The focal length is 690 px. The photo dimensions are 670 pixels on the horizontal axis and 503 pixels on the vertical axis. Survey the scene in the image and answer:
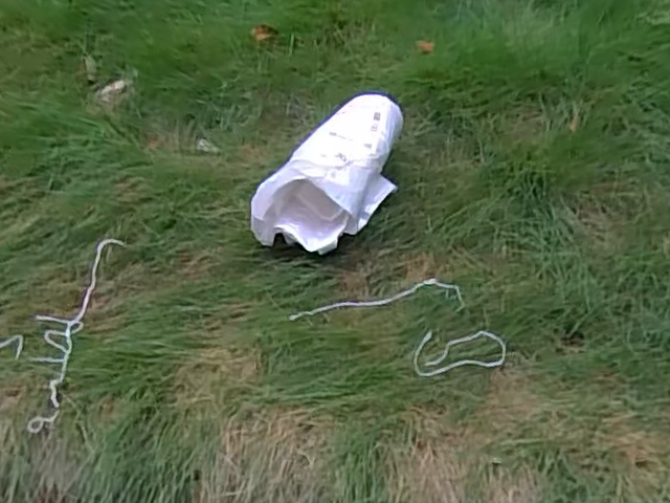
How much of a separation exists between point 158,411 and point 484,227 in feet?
1.779

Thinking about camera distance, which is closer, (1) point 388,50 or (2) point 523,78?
(2) point 523,78

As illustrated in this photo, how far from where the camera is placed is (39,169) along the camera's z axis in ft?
3.680

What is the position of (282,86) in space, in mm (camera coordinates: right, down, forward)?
(-98, -307, 1279)

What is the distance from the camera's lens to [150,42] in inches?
54.46

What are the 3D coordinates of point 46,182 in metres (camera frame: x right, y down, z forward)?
(-0.462, -0.110, 1.099)

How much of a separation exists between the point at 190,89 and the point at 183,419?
0.727 metres

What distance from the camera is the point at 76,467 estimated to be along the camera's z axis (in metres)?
0.689

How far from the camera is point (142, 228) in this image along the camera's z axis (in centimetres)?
101.2

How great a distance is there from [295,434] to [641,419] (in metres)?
0.383

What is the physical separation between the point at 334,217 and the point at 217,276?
18.5 centimetres

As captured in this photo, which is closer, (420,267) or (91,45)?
(420,267)

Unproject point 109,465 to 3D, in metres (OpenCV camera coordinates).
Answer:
(-0.224, 0.212, 0.681)

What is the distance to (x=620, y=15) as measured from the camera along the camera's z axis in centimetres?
139.6

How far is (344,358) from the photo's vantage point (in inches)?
32.72

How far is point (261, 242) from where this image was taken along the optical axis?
99.4 centimetres

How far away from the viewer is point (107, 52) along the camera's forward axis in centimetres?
139.4

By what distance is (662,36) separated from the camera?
1353 millimetres

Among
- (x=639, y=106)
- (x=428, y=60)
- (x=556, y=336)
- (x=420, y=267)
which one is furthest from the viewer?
(x=428, y=60)

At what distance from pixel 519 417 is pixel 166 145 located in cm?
76.9

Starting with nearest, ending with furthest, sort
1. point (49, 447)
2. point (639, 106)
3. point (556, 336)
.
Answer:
1. point (49, 447)
2. point (556, 336)
3. point (639, 106)

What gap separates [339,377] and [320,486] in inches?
5.62

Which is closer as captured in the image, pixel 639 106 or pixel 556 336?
pixel 556 336
